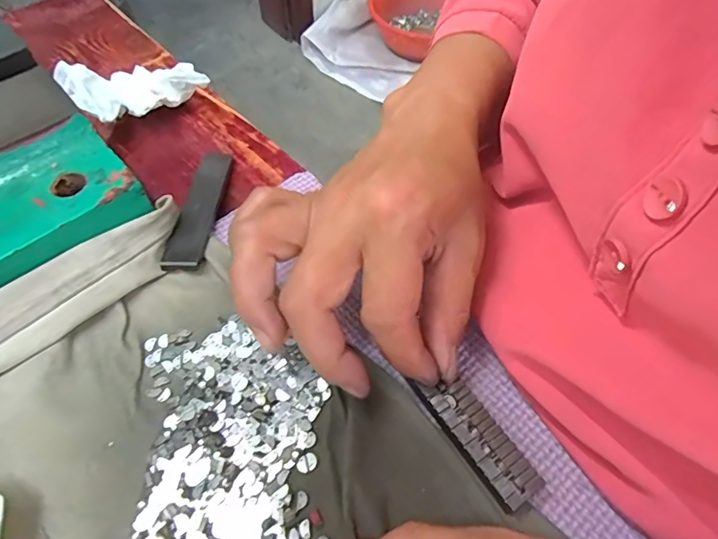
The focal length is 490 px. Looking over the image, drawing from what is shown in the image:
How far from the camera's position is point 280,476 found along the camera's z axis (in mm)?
195

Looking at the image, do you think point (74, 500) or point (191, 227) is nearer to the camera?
point (74, 500)

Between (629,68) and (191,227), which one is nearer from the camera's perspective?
(629,68)

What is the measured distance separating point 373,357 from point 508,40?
0.197 meters

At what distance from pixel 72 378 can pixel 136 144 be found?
16.5 cm

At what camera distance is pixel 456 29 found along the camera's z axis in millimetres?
289

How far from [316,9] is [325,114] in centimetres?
37.3

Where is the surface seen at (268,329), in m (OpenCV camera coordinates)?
(-0.035, 0.023, 0.186)

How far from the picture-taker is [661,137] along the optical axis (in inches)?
5.69

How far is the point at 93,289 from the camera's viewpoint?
217mm

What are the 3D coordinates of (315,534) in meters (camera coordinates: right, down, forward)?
(-0.016, 0.100, 0.185)

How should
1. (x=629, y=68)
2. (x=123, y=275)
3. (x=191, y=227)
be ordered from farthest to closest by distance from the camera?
1. (x=191, y=227)
2. (x=123, y=275)
3. (x=629, y=68)

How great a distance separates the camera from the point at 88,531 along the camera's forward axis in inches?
7.20

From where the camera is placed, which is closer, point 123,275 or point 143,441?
point 143,441

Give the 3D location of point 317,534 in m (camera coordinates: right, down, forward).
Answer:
(-0.016, 0.100, 0.185)

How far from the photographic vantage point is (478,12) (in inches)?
11.21

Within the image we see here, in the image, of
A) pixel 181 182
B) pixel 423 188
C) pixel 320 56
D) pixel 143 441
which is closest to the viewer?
pixel 423 188

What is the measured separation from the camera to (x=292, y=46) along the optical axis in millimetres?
1643

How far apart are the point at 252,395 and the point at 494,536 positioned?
11.0cm

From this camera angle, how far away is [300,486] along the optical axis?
0.636 feet

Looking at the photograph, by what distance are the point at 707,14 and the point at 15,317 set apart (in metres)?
0.263

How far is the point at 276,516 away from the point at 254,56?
5.351ft

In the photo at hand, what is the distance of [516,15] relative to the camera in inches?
11.12
